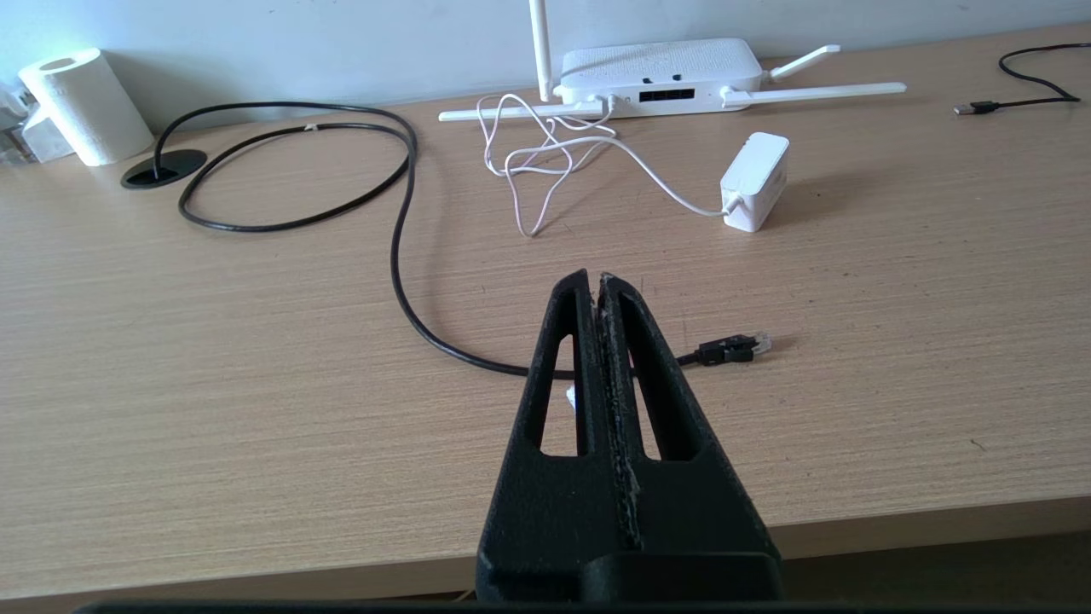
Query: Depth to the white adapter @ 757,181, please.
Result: 39.2cm.
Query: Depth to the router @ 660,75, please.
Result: 56.4cm.
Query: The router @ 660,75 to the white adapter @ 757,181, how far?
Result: 23.2cm.
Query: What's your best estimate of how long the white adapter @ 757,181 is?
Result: 7.3cm.
